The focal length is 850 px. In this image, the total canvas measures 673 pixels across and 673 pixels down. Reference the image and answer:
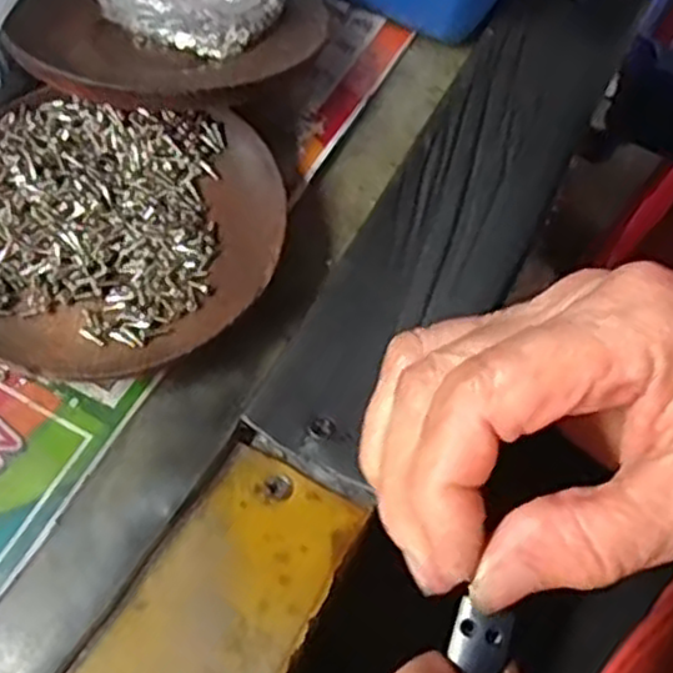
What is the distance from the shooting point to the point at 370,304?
0.882ft

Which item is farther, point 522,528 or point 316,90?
point 316,90

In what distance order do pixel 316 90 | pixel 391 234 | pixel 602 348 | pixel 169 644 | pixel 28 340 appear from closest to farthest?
pixel 602 348 < pixel 169 644 < pixel 28 340 < pixel 391 234 < pixel 316 90

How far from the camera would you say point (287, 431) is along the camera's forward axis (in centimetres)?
24.8

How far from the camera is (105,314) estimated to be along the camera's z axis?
10.22 inches

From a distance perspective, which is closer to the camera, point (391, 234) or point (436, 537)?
point (436, 537)

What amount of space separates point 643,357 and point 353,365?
9.9 cm

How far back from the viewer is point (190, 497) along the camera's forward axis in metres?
0.242

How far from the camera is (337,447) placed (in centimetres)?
24.9

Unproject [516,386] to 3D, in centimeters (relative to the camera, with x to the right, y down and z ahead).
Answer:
(3.7, 1.0, 18.0)

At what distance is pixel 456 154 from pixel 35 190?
0.469 ft

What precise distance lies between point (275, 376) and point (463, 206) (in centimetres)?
9.0

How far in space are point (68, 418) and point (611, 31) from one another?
0.245 metres

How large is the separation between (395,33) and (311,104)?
1.90 inches

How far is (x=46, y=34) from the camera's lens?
0.284 metres

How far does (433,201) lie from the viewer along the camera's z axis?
0.947 feet

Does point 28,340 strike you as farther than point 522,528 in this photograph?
Yes

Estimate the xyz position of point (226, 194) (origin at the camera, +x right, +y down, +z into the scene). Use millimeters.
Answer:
(-37, -48, 282)

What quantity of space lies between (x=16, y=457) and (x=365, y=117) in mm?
172

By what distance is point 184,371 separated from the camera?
26.0 centimetres

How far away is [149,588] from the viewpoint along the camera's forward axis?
0.234 meters

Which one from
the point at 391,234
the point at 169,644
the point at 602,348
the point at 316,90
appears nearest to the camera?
the point at 602,348

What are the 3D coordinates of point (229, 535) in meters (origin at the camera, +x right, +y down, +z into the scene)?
(-0.031, 0.058, 0.244)
